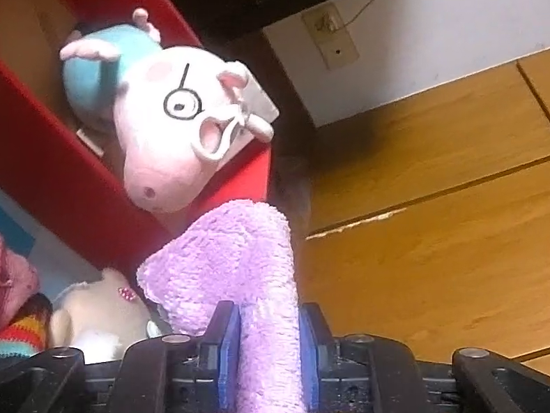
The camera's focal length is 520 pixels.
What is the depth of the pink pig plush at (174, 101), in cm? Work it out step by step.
Physical span: about 7.7 cm
Endpoints: (116, 130), (245, 67)
Span in the image = sqrt((245 - 116)^2 + (130 - 67)^2) = 144 px
Distance = focal length * physical span / span in the image = 520 * 7.7 / 144 = 27.8 cm
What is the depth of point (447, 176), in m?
1.042
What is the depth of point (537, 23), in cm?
116.5
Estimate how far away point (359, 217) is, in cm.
109.0
